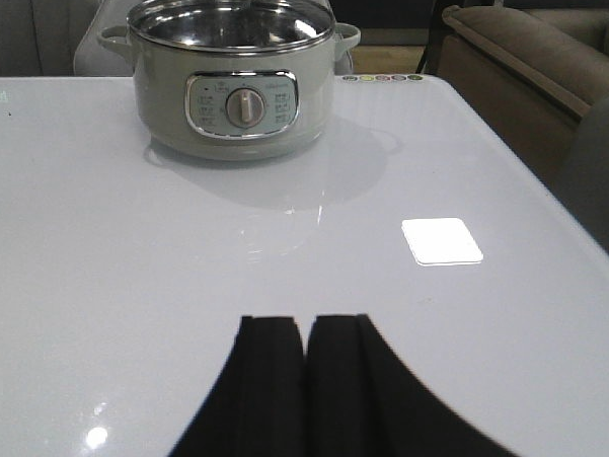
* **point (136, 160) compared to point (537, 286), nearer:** point (537, 286)
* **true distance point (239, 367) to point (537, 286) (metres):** 0.421
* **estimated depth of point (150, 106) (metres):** 0.560
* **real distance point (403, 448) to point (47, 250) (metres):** 0.460
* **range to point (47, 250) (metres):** 0.459
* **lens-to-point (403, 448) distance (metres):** 0.073
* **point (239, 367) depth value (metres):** 0.096
